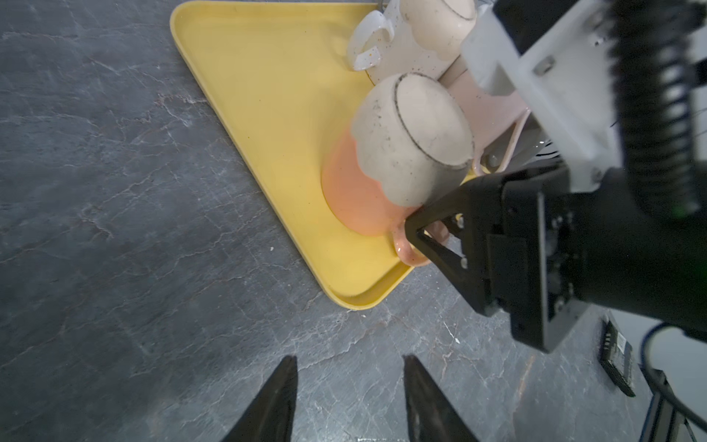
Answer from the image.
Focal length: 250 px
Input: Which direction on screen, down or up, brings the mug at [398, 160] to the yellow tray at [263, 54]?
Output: Up
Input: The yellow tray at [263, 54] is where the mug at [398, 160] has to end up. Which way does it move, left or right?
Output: Left
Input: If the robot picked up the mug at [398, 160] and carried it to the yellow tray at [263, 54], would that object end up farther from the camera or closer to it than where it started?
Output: Farther
